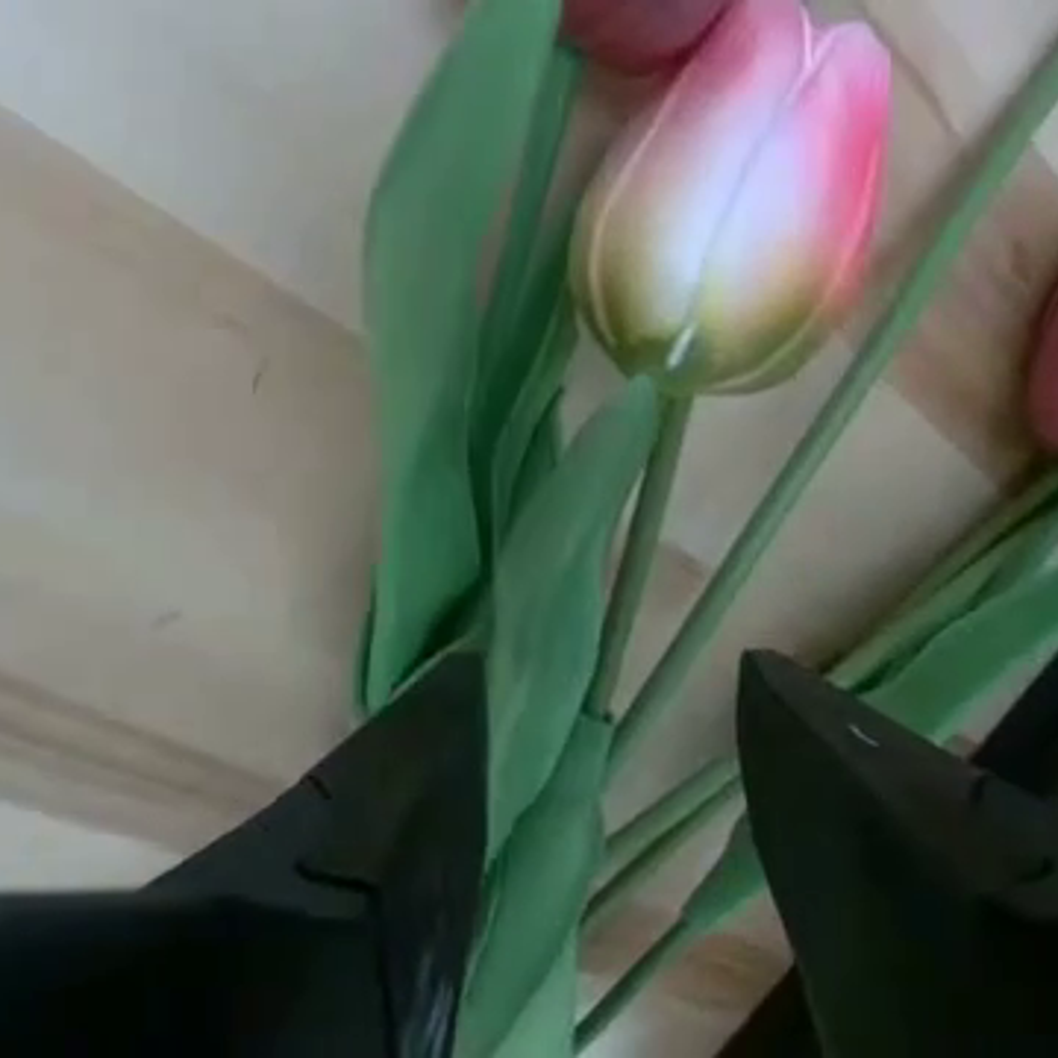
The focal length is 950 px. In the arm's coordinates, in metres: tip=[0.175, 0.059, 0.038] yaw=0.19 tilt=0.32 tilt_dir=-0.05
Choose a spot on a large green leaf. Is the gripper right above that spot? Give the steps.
Large green leaf: at (553, 562)
Spot straight below the gripper: (543, 596)
Offset right in the image ≈ 0.002 m
Offset up in the image ≈ 0.005 m
Image right, in the arm's axes = (cos(yaw), sin(yaw)) = (cos(0.19), sin(0.19)) = (0.982, 0.189)
Image up, in the arm's axes = (-sin(yaw), cos(yaw)) = (-0.189, 0.982)
Move = offset right · image right + offset up · image up = 0.002 · (0.982, 0.189) + 0.005 · (-0.189, 0.982) = (0.001, 0.005) m
Goal = tip + move = (0.175, 0.059) + (0.001, 0.005) = (0.176, 0.064) m
Distance to move = √(0.001² + 0.005²) = 0.005 m
Lined up (within 0.02 m)? 0.005 < 0.02, so yes
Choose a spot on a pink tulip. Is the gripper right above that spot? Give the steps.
Pink tulip: at (730, 204)
Spot straight below the gripper: (543, 596)
Offset right in the image ≈ 0.018 m
Offset up in the image ≈ 0.052 m
Image right, in the arm's axes = (cos(yaw), sin(yaw)) = (cos(0.19), sin(0.19)) = (0.982, 0.189)
Image up, in the arm's axes = (-sin(yaw), cos(yaw)) = (-0.189, 0.982)
Move = offset right · image right + offset up · image up = 0.018 · (0.982, 0.189) + 0.052 · (-0.189, 0.982) = (0.008, 0.054) m
Goal = tip + move = (0.175, 0.059) + (0.008, 0.054) = (0.183, 0.113) m
Distance to move = √(0.008² + 0.054²) = 0.055 m
Lined up (within 0.02 m)? 0.055 ≥ 0.02, so no
